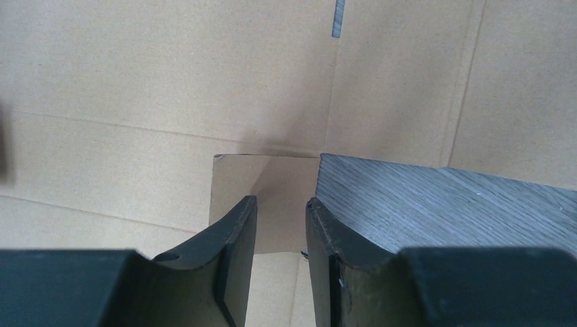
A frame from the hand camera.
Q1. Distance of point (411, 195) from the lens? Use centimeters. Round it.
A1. about 16 centimeters

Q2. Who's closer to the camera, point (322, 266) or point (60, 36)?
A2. point (322, 266)

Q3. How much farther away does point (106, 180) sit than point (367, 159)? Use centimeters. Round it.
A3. about 3 centimeters

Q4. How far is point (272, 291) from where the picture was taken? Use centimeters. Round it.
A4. about 18 centimeters

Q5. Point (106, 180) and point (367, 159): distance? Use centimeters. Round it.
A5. about 16 centimeters

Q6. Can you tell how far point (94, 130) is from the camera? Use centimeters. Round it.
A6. about 18 centimeters

